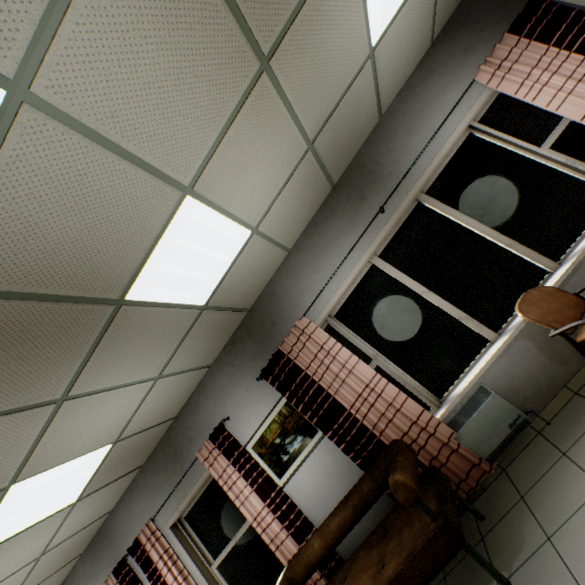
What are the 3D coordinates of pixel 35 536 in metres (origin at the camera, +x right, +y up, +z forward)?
(-2.97, -2.81, 3.38)

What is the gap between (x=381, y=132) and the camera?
3.67 metres

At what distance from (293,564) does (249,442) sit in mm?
1343

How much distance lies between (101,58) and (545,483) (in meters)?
4.01

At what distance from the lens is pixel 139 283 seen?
2.30m

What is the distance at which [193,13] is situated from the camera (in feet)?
4.90

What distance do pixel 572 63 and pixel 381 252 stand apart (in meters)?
2.55

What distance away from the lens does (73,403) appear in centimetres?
254

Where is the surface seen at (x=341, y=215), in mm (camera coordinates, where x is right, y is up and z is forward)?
(629, 993, 3762)

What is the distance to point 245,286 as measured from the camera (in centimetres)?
362

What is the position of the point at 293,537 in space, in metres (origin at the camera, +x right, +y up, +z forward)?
(0.02, -2.91, 3.47)

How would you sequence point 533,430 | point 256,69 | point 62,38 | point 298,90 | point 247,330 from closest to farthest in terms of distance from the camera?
1. point 62,38
2. point 256,69
3. point 298,90
4. point 533,430
5. point 247,330

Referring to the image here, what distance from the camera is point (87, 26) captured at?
123 cm

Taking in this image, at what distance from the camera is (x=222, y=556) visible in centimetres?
406

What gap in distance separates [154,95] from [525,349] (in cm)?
375

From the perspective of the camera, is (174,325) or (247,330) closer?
(174,325)

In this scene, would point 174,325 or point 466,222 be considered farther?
point 466,222

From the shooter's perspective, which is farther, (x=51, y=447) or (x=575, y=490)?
(x=51, y=447)

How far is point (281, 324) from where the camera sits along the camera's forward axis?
3928 mm

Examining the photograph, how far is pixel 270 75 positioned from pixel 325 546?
4.37 m

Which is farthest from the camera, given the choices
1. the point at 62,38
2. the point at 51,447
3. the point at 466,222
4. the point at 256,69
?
the point at 466,222

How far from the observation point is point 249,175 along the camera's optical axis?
251cm

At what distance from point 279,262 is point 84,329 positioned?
2.33 metres
